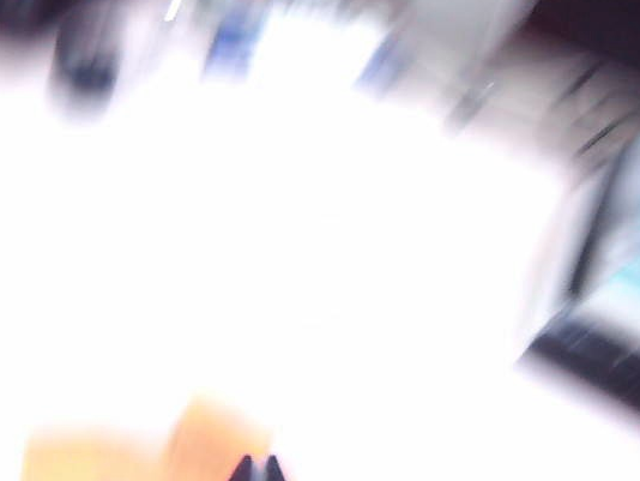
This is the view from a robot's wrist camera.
Say which is nearer to the lens: the point at (x=295, y=41) or the point at (x=155, y=466).
a) the point at (x=155, y=466) b) the point at (x=295, y=41)
-> a
So how far away from us is the point at (x=373, y=136) in this picture?
a) 81 centimetres b) 57 centimetres
-> b
Is the separation between the point at (x=336, y=140) and the camera under 100 centimetres?
a) Yes b) No
-> a
Distance from the point at (x=373, y=136) to the point at (x=155, y=466)?
a) 65 centimetres b) 37 centimetres
-> b
What's the straight distance from the point at (x=336, y=140) over to the point at (x=318, y=65)?
a) 10 centimetres b) 5 centimetres
-> a
How much farther away does the point at (x=318, y=65) sit than the point at (x=541, y=251)?
a) 16 centimetres b) 9 centimetres
-> b
Depth to the point at (x=258, y=156), please.
a) 53 centimetres b) 86 centimetres
-> a
Estimate, in the real 3D scene, the distance from the point at (x=258, y=156) to the point at (x=295, y=41).
a) 16 centimetres b) 29 centimetres
-> a
